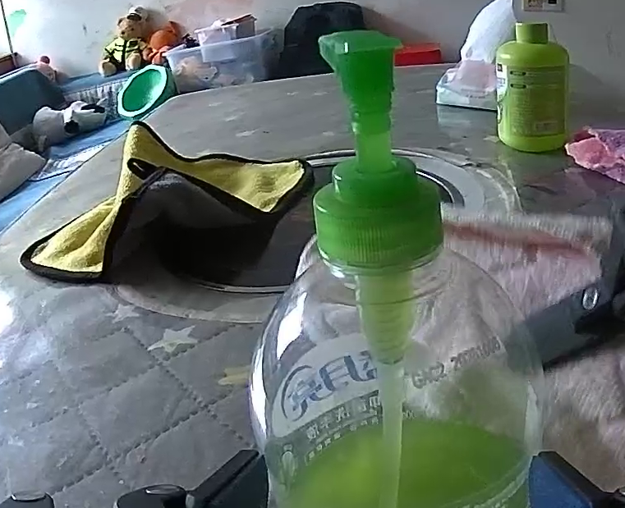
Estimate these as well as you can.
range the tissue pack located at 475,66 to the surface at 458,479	63.3 cm.
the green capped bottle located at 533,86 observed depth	50.4 cm.
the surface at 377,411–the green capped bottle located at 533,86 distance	45.9 cm.
